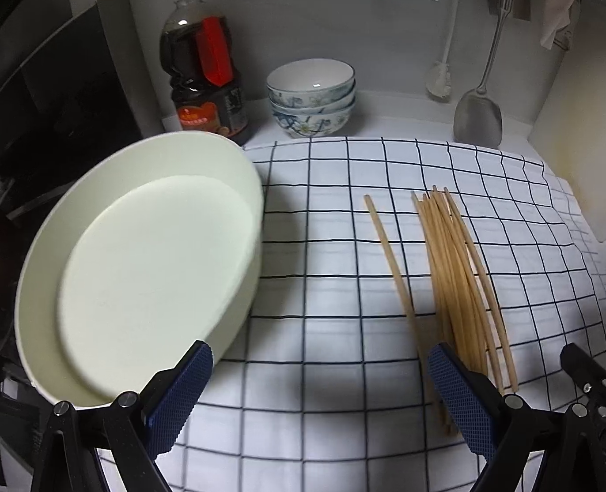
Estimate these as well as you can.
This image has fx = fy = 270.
What's the spatial distance between the round tray seen at (145, 260) and the point at (384, 326) (cm)? -> About 23.5cm.
How do the point at (282, 369) and the point at (324, 212) compare, which is closer to the camera? -> The point at (282, 369).
Farther one, the point at (373, 392) or the point at (368, 329)? -> The point at (368, 329).
